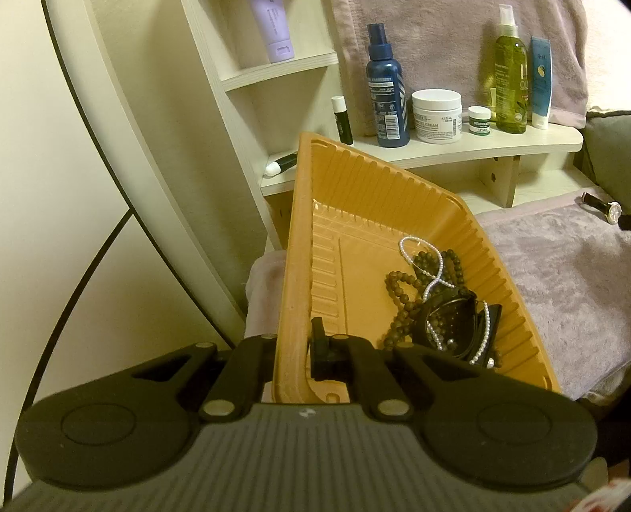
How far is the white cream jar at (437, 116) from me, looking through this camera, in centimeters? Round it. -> Relative to the camera, the white cream jar at (437, 116) sits at a depth of 30 cm.
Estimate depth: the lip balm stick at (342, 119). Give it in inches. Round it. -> From the lens, the lip balm stick at (342, 119) is about 13 in away.
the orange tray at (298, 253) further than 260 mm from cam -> No
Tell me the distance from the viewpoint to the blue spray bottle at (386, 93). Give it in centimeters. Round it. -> From where the picture was taken, the blue spray bottle at (386, 93) is about 29 cm away.
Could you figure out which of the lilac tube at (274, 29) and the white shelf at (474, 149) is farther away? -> Checking the lilac tube at (274, 29) against the white shelf at (474, 149), the farther from the camera turns out to be the white shelf.
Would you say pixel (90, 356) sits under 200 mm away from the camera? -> No
